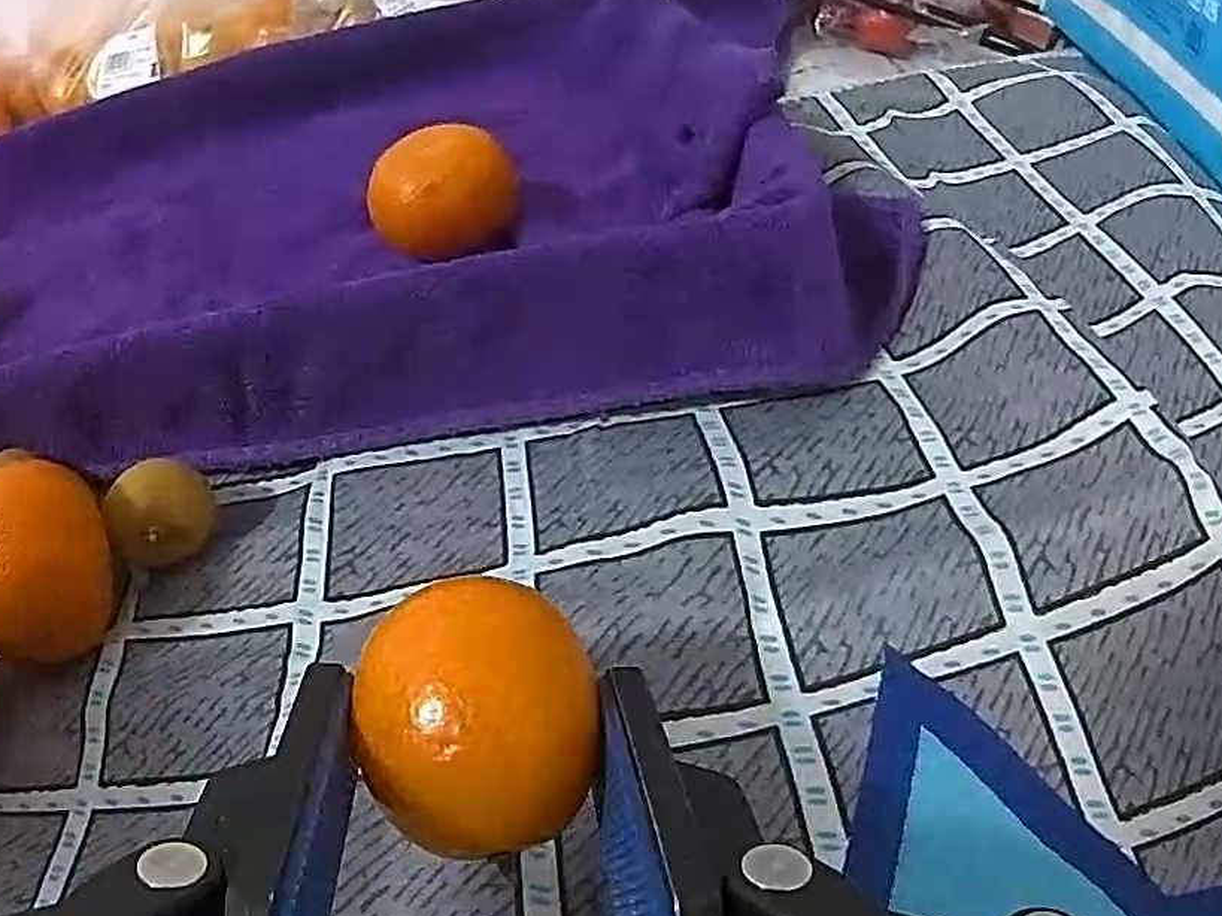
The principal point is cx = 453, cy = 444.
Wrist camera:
Operator: position of the blue tissue pack wrt camera, x right, y down, z forward, units millimeters?
Robot: (216, -130, 192)
